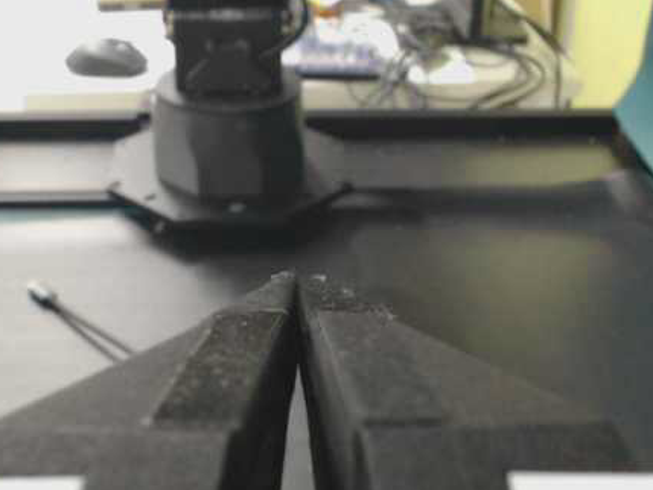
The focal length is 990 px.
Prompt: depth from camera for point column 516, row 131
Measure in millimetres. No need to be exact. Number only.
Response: 785

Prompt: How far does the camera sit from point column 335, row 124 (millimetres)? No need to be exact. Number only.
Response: 762

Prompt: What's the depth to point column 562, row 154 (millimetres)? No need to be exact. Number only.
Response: 752

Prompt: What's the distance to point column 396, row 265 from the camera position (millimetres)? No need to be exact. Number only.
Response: 604

